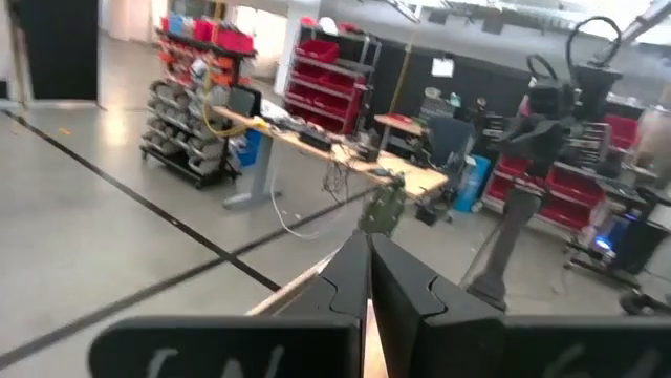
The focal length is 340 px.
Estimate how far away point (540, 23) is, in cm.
489.3
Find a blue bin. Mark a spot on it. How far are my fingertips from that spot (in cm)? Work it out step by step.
Where the fingertips would meet: pixel (369, 251), depth ≈ 11.0 cm
Blue bin: pixel (467, 197), depth ≈ 474.6 cm
Forward = object depth − fingertip depth = 474.6 − 11.0 = 463.6 cm
Right of the fingertips ≈ 179.3 cm
Down from the fingertips ≈ 5.8 cm
Distance = √(forward² + right² + down²) = √(463.6² + 179.3² + 5.8²) = 497.1 cm
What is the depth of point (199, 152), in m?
3.292
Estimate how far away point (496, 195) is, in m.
4.993
